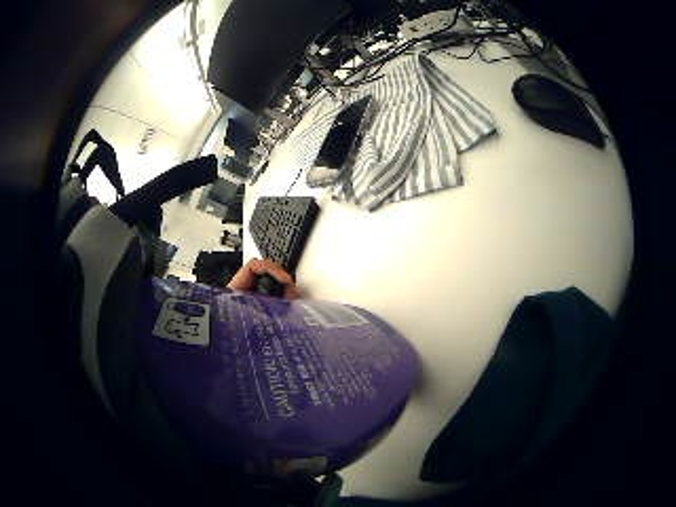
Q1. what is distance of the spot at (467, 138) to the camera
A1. Around 8.6 cm

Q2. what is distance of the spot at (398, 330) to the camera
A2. Around 9.4 cm

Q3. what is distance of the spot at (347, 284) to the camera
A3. Around 14.0 cm

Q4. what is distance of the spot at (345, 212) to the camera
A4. Around 17.4 cm

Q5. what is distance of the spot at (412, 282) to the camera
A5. Around 9.9 cm

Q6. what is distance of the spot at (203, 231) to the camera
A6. Around 343.5 cm

